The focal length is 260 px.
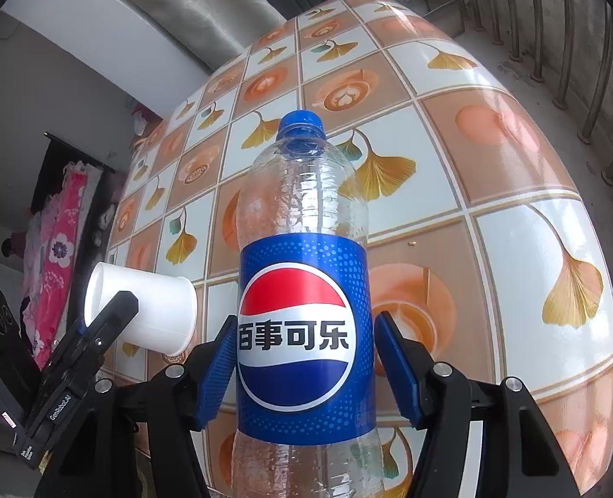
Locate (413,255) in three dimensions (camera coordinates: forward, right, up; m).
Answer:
(0.128, 0.055, -0.003)

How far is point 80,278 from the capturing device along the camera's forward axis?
147.4 cm

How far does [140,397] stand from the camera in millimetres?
61

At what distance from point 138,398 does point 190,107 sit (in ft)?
1.539

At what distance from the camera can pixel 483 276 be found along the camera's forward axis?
0.339 ft

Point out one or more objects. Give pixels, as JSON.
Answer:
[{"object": "clear Pepsi bottle", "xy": [304, 314]}]

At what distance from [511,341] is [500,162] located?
96 millimetres

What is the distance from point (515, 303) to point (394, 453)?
93 mm

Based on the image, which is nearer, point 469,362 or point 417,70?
point 469,362

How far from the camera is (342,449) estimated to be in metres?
0.069

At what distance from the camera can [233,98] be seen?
1.004ft

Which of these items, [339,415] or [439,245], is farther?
[439,245]

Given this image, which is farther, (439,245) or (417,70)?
(417,70)

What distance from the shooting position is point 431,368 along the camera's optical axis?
71 millimetres

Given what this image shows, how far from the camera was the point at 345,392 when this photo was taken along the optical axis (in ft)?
0.257

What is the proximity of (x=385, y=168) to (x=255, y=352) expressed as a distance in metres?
0.129

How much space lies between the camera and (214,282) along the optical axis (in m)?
0.198

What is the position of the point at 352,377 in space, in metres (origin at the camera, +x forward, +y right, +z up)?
(0.082, 0.016, -0.044)
